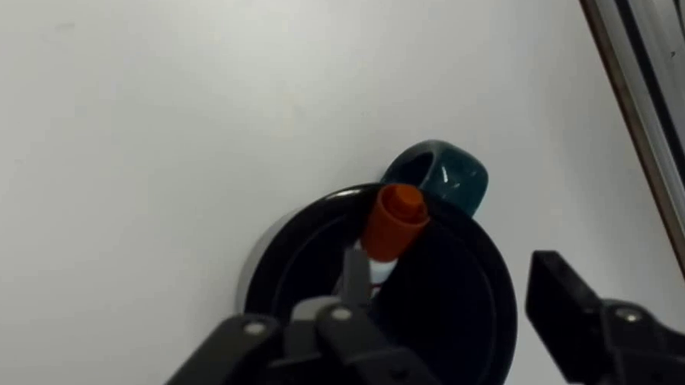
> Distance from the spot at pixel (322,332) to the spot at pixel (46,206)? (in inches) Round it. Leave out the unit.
8
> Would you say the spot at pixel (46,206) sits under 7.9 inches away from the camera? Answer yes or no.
No
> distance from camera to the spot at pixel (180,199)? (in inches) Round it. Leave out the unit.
11
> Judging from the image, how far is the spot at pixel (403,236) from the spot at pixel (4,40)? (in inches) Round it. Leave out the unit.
8
